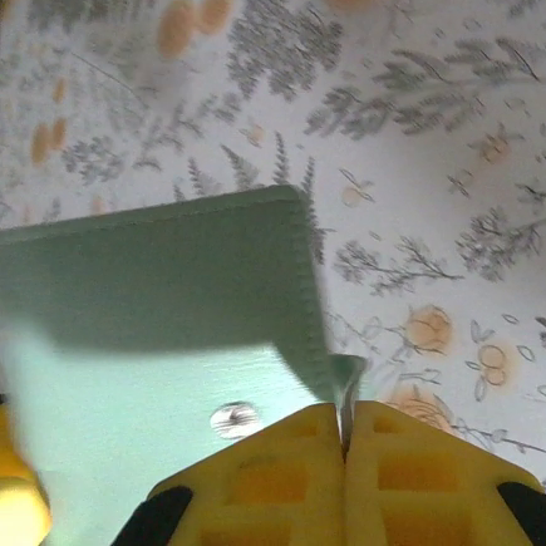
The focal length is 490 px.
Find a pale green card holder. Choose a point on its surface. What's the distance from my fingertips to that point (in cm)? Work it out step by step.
Where the fingertips would meet: at (343, 431), depth ~ 9.3 cm
Pale green card holder: at (139, 320), depth ~ 10.4 cm
Forward = object depth - fingertip depth = 10.4 - 9.3 = 1.1 cm
Right of the fingertips ~ -4.3 cm
Down from the fingertips ~ -1.9 cm
Total distance = sqrt(forward**2 + right**2 + down**2) = sqrt(1.1**2 + (-4.3)**2 + (-1.9)**2) = 4.8 cm
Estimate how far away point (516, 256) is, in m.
0.17
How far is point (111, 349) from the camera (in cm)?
10.6
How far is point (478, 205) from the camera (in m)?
0.17
